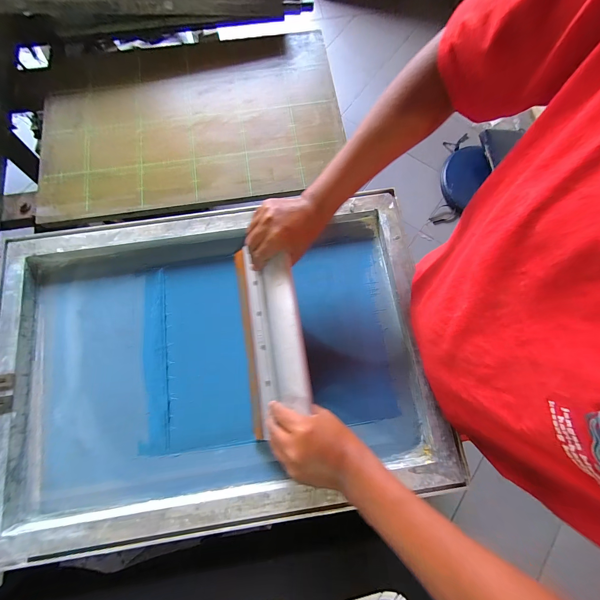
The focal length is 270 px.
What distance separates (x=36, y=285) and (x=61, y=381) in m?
0.17

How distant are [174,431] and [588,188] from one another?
0.52m

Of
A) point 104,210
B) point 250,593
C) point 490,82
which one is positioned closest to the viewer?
point 490,82

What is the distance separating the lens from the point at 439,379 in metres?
0.34

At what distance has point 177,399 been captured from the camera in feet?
1.36

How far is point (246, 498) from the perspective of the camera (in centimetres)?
36.4

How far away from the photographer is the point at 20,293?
0.43 metres

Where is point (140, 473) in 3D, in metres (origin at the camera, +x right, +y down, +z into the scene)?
(-0.235, 0.255, 0.390)

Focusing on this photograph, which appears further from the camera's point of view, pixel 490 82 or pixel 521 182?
pixel 490 82

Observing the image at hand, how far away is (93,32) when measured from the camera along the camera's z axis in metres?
0.59

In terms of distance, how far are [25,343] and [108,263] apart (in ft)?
0.57

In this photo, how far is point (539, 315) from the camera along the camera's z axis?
20.7cm

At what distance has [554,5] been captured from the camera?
19.0cm

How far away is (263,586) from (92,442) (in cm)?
31.9

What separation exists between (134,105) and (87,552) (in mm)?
745

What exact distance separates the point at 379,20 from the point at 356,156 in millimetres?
2467

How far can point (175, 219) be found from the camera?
45.7cm

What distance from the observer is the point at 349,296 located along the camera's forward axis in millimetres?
454

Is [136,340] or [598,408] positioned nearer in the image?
[598,408]

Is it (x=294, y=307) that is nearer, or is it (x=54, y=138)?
(x=294, y=307)

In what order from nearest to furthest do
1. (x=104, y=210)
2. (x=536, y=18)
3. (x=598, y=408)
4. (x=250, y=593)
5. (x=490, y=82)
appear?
1. (x=598, y=408)
2. (x=536, y=18)
3. (x=490, y=82)
4. (x=250, y=593)
5. (x=104, y=210)

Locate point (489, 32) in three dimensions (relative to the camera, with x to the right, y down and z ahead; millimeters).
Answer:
(165, -233, 231)

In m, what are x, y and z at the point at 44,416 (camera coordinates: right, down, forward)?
(-0.396, 0.180, 0.410)
